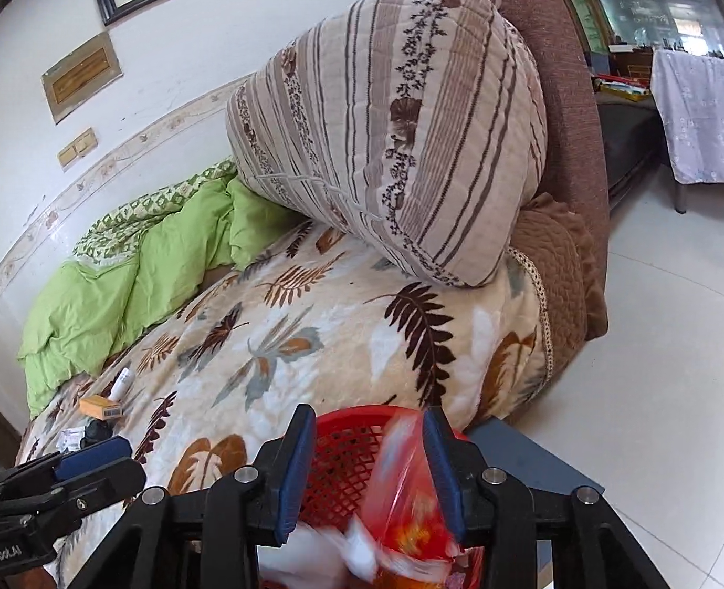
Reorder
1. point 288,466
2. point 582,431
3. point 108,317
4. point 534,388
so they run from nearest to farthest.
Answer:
point 288,466 < point 534,388 < point 582,431 < point 108,317

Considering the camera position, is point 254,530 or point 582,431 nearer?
point 254,530

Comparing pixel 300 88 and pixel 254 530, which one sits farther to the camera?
pixel 300 88

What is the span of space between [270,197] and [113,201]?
68.2 centimetres

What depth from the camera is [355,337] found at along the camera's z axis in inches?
13.58

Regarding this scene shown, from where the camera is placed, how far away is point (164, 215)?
2.862 ft

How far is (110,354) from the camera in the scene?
67.4 centimetres

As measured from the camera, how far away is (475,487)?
0.222ft

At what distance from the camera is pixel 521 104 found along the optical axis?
0.23 metres

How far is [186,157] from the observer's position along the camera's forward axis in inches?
38.63

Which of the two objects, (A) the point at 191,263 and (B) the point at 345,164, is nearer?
(B) the point at 345,164

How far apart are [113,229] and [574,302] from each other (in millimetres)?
1239

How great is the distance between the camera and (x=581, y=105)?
0.39 metres

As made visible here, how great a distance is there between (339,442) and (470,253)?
0.679 feet

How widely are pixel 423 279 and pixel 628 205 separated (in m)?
1.43

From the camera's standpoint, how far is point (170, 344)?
1.865 feet

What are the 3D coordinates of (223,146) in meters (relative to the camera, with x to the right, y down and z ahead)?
(-0.512, -0.561, 1.036)

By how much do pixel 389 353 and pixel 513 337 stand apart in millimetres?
152

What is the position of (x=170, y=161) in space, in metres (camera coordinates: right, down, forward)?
(-0.692, -0.502, 0.956)

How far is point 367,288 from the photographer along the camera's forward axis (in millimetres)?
418

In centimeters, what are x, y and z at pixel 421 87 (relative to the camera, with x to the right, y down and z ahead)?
(4.5, -16.5, 21.4)

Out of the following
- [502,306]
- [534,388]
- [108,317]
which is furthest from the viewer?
[108,317]

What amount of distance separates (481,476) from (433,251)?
0.24 metres
